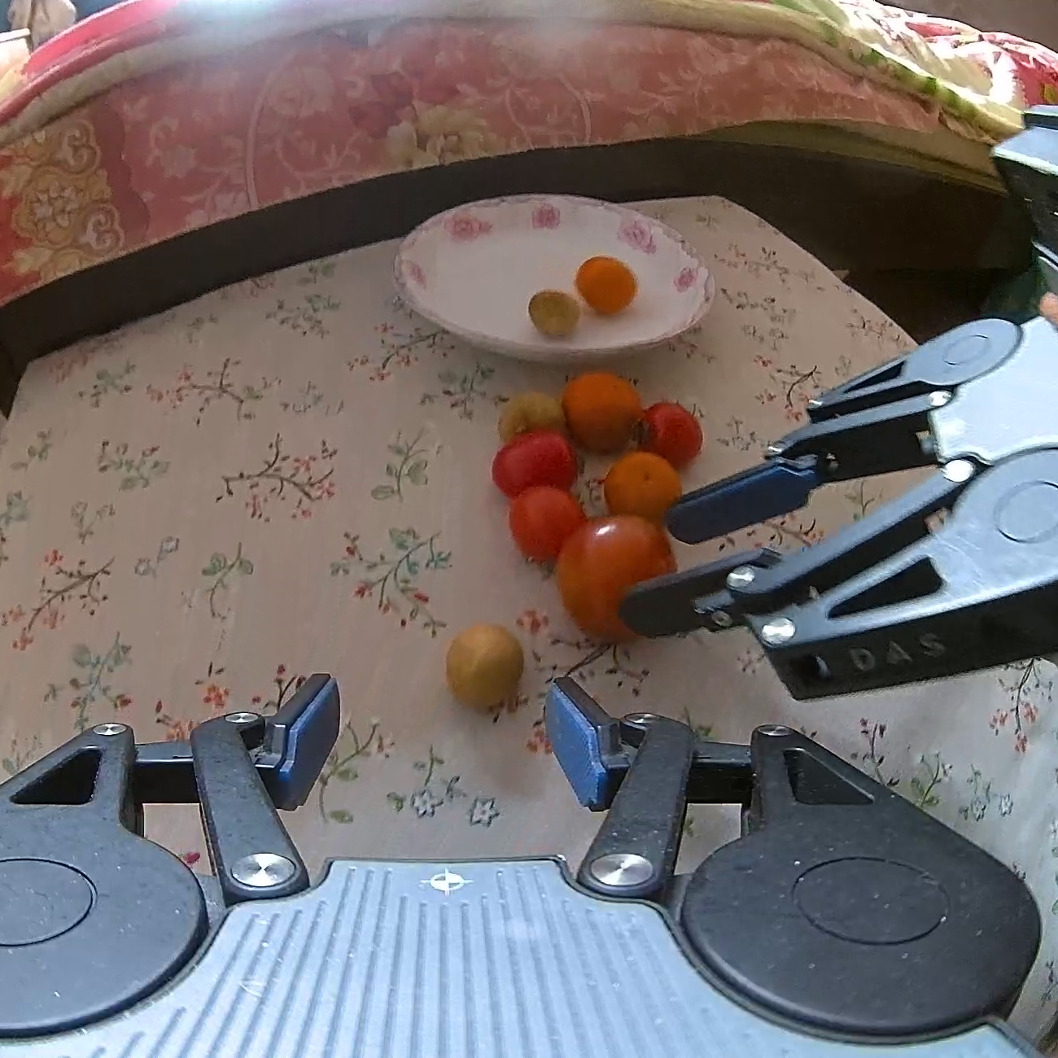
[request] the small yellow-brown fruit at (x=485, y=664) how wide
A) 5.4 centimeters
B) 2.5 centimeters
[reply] B
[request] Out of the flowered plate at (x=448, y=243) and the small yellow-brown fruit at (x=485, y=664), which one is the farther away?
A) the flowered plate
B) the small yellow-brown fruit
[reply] A
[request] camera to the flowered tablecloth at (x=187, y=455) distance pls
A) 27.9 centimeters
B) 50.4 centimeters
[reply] A
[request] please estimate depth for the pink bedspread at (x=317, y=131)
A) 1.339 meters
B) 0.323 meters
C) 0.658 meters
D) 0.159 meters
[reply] B
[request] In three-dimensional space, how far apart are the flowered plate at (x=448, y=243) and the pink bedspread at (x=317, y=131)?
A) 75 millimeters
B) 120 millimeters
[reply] B
